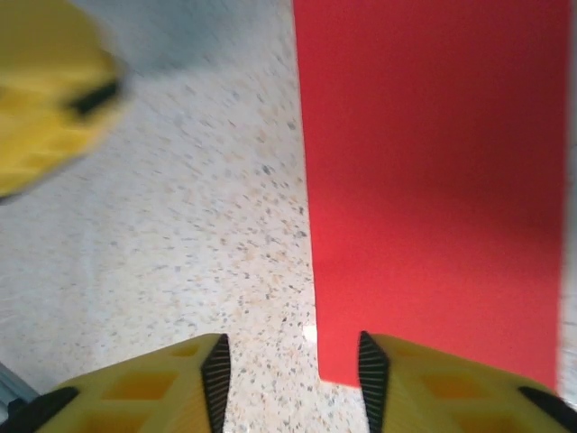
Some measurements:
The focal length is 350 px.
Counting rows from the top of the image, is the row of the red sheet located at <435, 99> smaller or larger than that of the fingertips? smaller
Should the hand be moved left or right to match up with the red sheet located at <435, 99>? right
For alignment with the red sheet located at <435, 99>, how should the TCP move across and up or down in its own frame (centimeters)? right 5.6 centimeters, up 5.4 centimeters
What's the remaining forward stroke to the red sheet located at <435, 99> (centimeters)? 7.7 centimeters
